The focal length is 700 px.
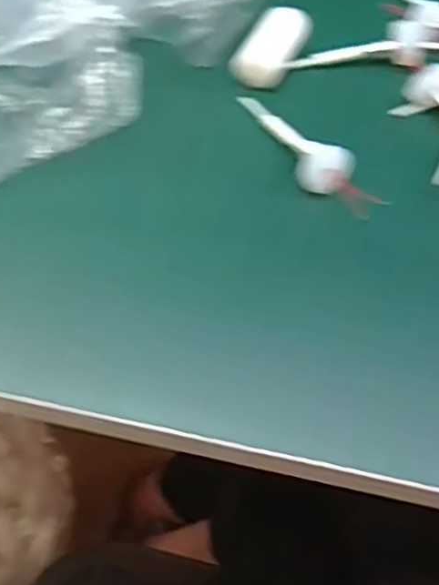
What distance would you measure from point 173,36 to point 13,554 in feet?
1.81

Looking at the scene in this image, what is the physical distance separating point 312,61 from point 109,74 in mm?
105

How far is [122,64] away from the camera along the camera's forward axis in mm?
317

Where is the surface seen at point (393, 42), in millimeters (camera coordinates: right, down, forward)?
(87, -126, 355)

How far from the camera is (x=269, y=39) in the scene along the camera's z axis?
349mm

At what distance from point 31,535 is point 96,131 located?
510 millimetres

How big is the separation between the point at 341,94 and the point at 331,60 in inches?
0.69

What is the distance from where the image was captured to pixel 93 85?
31.7 centimetres

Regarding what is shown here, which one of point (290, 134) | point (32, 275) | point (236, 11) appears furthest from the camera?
point (32, 275)

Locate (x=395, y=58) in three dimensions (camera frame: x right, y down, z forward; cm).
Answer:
(8.9, -11.9, 35.9)

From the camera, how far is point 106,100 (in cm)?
31.6

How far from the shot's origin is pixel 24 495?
29.55 inches

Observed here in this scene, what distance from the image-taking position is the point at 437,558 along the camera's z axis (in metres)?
0.46

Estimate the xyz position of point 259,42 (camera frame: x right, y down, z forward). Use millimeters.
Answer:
(19, -124, 347)

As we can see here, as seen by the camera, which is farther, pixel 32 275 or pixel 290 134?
pixel 32 275

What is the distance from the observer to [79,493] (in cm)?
94.8

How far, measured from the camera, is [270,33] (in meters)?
0.35

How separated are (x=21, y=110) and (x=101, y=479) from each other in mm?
722

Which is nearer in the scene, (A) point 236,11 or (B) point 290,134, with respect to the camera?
(B) point 290,134

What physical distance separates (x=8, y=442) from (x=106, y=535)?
270 mm

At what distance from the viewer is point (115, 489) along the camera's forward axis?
3.169ft

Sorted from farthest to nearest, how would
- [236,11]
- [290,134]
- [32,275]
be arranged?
1. [32,275]
2. [236,11]
3. [290,134]
